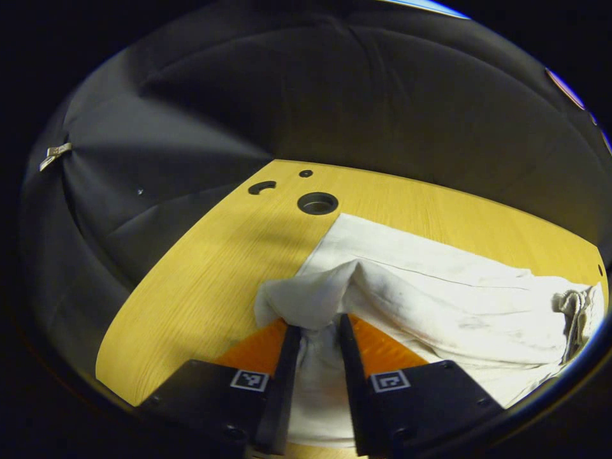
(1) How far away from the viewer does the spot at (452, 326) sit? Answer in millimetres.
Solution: 107 millimetres
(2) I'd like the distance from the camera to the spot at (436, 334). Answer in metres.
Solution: 0.101 metres
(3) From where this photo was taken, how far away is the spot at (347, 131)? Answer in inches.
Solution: 10.3 inches
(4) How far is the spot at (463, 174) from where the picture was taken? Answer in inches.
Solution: 9.3 inches
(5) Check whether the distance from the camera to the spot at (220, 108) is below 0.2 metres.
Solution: No
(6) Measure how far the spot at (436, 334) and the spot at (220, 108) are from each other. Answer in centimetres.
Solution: 43.0 centimetres
